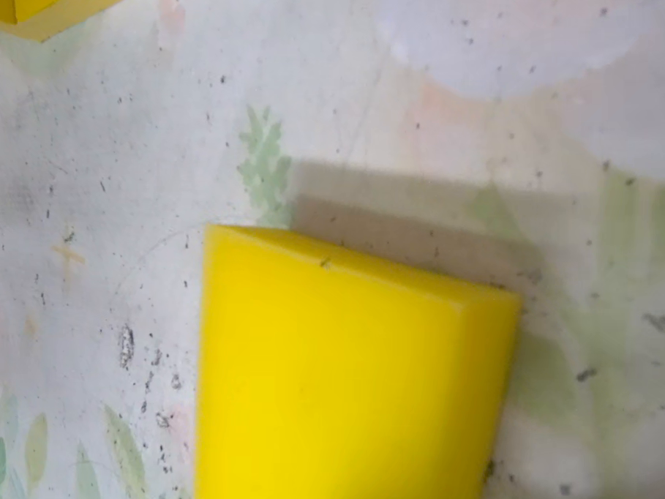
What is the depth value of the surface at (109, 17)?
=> roughly 206 millimetres
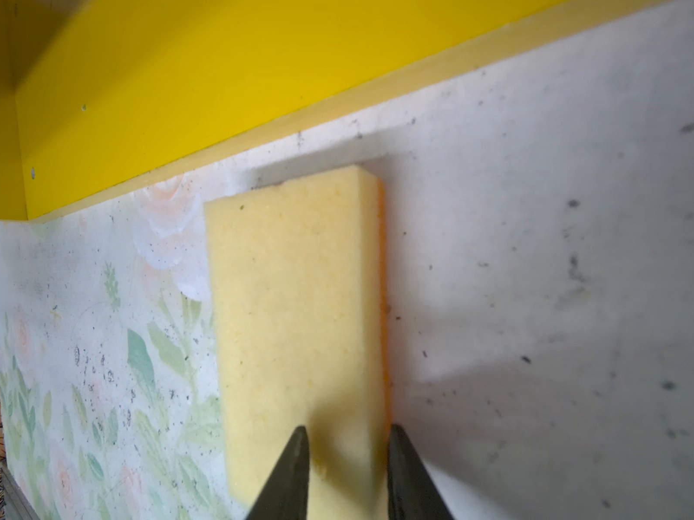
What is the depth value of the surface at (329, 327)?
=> roughly 88 millimetres
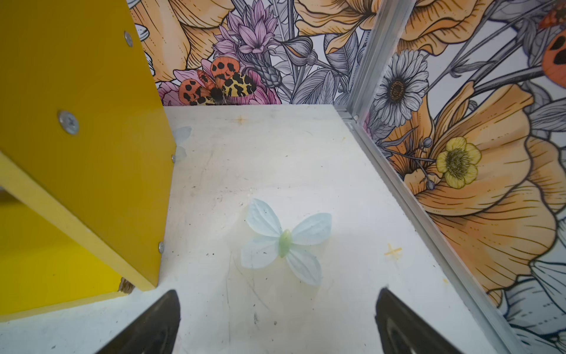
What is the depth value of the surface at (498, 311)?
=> roughly 236 millimetres
